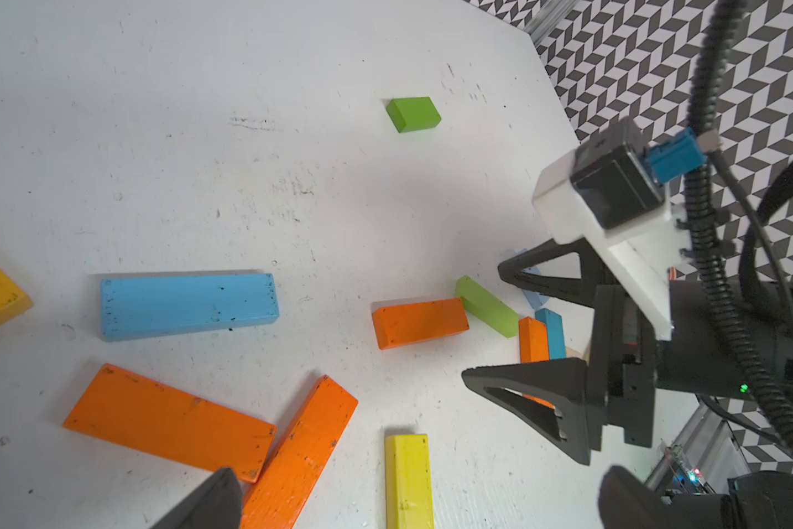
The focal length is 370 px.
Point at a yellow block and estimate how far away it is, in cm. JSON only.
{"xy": [411, 512], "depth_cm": 24.1}
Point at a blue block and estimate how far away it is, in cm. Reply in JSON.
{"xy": [149, 306], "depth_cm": 20.1}
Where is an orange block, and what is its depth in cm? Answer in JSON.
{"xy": [130, 410], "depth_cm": 18.2}
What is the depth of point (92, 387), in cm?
17.6
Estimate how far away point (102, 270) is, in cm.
20.3
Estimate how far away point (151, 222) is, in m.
0.226
